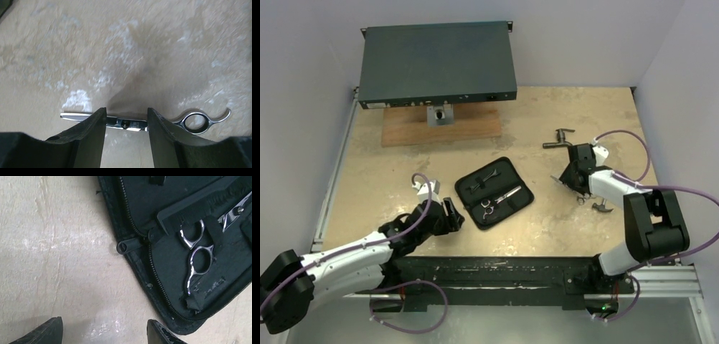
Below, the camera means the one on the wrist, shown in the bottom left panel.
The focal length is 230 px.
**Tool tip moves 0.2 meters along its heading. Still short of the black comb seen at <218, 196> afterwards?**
no

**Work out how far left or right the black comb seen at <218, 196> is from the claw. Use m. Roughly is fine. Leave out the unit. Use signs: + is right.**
+0.10

